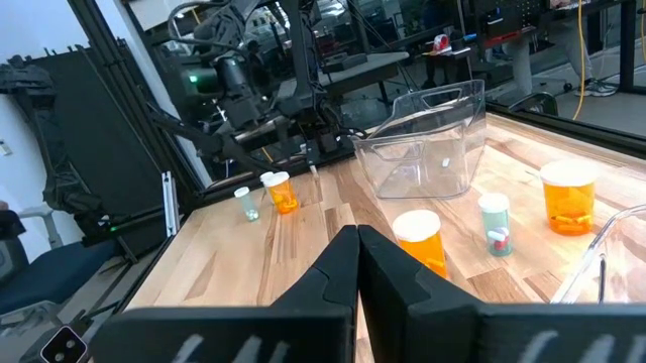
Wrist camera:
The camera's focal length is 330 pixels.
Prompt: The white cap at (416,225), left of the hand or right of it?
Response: Right

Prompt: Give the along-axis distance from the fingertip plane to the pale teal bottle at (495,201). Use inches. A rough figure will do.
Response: 8 in

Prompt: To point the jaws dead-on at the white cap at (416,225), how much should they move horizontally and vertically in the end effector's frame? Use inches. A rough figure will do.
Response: Right by 3 in, down by 4 in

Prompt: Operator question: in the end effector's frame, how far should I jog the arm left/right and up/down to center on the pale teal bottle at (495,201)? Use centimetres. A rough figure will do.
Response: Right by 15 cm, down by 7 cm

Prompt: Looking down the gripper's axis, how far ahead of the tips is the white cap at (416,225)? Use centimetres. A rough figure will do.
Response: 19 cm

